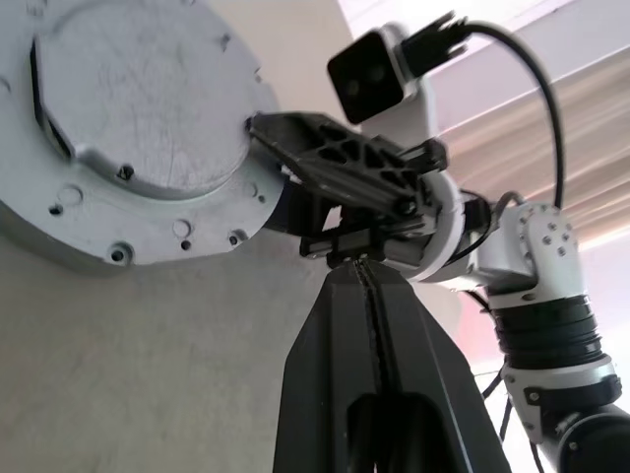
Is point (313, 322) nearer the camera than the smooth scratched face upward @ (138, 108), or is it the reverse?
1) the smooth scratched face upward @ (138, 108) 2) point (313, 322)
2)
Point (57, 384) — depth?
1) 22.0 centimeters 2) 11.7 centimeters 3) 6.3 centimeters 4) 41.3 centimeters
2)
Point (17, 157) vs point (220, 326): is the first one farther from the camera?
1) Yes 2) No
2)
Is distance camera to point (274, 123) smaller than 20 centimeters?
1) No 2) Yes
2)
